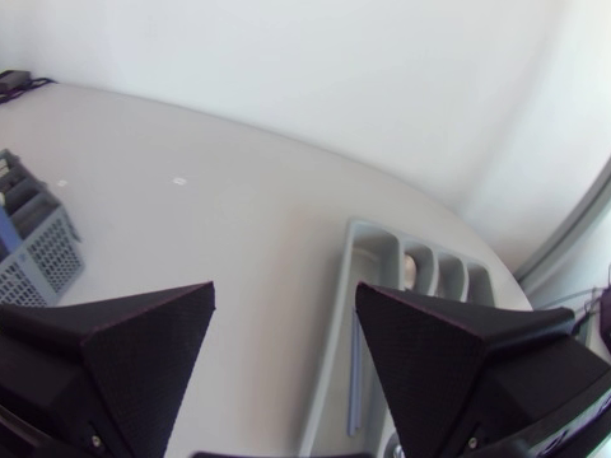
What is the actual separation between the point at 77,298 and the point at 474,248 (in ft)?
2.404

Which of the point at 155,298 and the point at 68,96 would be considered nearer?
the point at 155,298

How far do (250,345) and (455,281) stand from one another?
0.337m

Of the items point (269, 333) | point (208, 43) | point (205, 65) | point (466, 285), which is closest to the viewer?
point (269, 333)

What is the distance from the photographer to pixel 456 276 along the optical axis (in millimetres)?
435

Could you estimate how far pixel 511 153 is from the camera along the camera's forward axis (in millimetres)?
581

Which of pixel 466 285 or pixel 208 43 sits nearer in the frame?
pixel 466 285

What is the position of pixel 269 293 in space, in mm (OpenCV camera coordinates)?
(-47, 85, 374)

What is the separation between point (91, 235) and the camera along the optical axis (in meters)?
0.340

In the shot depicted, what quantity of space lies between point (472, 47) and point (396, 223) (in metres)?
0.421

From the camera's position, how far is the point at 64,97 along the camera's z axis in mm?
573

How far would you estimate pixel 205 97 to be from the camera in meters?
0.642

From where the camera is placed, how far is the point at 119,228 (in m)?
0.367

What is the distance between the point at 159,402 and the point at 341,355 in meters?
0.309

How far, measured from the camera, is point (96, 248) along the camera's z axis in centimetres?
33.1

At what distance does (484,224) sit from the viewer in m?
0.742

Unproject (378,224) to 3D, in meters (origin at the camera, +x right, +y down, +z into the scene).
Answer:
(0.113, -0.006, 0.436)

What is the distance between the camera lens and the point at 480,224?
2.445 feet

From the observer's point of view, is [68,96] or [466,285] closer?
[466,285]

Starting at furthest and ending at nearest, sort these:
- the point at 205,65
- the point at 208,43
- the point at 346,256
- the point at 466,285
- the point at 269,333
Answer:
the point at 205,65
the point at 208,43
the point at 466,285
the point at 346,256
the point at 269,333

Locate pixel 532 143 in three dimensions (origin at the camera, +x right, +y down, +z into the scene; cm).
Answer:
(58.2, -20.6, 54.2)

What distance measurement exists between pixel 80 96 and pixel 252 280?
77.6 cm

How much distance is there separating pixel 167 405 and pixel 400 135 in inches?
26.61
